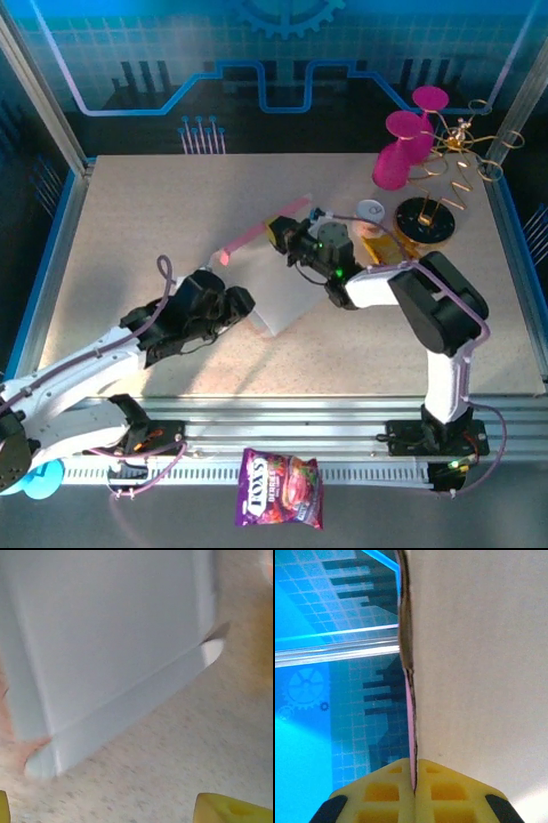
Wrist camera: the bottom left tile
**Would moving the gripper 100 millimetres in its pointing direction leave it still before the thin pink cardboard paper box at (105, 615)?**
yes

